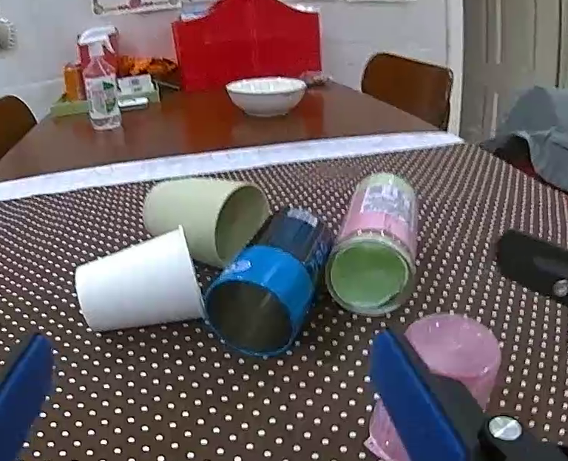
**Estimate the real-world distance between the spot at pixel (330, 111) and the spot at pixel (45, 154).
A: 14.8 centimeters B: 60.5 centimeters C: 29.9 centimeters**
B: 60.5 centimeters

**How far are the spot at pixel (20, 86) and the spot at pixel (261, 143) from each other?
A: 46.8 centimeters B: 102.0 centimeters**
B: 102.0 centimeters

**Give the depth of the spot at pixel (45, 154) relative to the camera.
A: 26.7 centimeters B: 45.8 centimeters C: 78.5 centimeters**
C: 78.5 centimeters

**What distance separates the spot at pixel (261, 143) from the camera?
A: 20.7 centimeters B: 152.5 centimeters C: 40.2 centimeters D: 78.3 centimeters**
D: 78.3 centimeters

**So how far away from us is the spot at pixel (444, 301) in this picture?
A: 23.6 centimeters B: 38.2 centimeters C: 14.6 centimeters D: 61.9 centimeters**
B: 38.2 centimeters

**How far back from the lens is the spot at pixel (330, 111)?
A: 157.0 centimeters B: 252.0 centimeters C: 404.6 centimeters D: 97.8 centimeters**
D: 97.8 centimeters

**how far away is the spot at pixel (101, 350) from the camera in this shot
A: 12.0 centimeters B: 19.8 centimeters C: 32.8 centimeters**
C: 32.8 centimeters

**Is the gap between the camera and the spot at pixel (167, 304) smaller than 20 centimeters?
A: No B: Yes**
A: No

